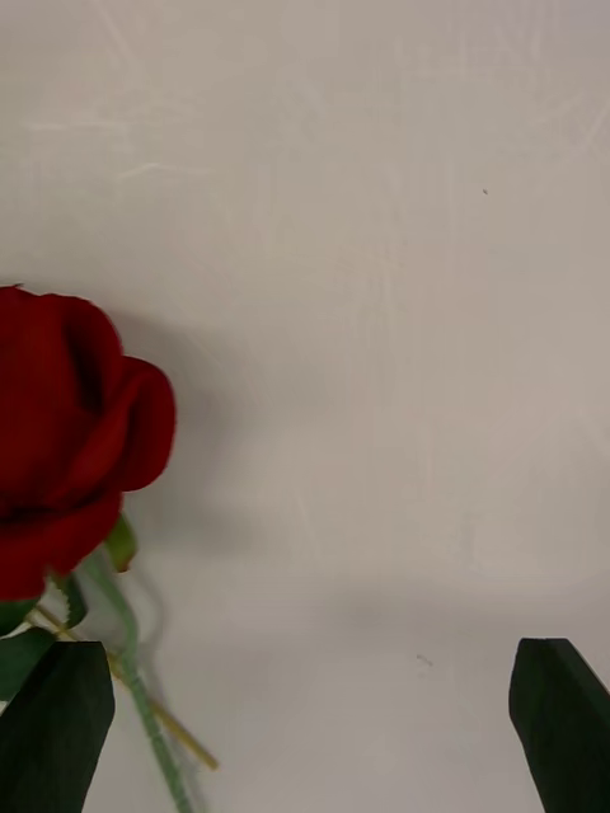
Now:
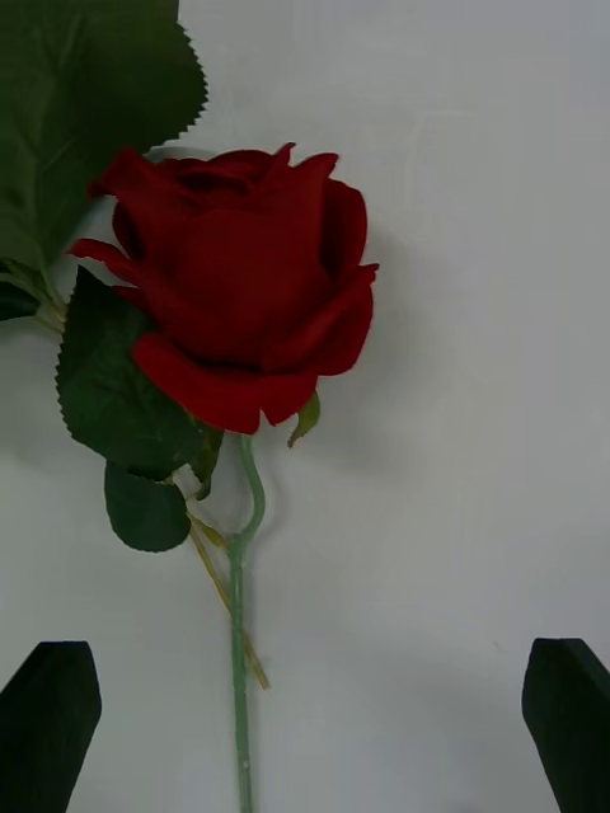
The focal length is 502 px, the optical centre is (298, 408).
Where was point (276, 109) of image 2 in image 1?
out of view
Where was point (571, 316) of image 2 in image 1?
[337, 321]
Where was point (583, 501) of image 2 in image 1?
[426, 493]
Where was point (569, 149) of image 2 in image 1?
[267, 163]
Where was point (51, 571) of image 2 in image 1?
out of view
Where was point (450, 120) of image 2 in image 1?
[147, 172]
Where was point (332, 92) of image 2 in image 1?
[30, 183]
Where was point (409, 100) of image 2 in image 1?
[103, 167]
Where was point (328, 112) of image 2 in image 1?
[35, 203]
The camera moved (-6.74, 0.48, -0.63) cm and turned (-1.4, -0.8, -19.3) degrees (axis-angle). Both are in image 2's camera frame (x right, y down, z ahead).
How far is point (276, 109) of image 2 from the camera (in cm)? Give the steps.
Match in image 1: out of view, so can't triangulate
Estimated depth: about 17.3 cm
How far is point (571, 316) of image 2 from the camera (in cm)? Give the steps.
Match in image 1: (337, 321)
Lens distortion: small
Without the rotation = (337, 321) rotated by (1.4, 0.8, 19.3) degrees = (373, 327)
Parallax in x = 373 - 571 = -198 px
Pixels from centre = 373 - 298 = 75 px
Depth = (focal length * move right - pixels from centre * move ahead) / parallax = (502 * (-6.74) - 75 * (-0.63)) / (-198) = (-3383.48 - (-47.25)) / (-198) = -3336.23 / (-198) = 16.8 cm
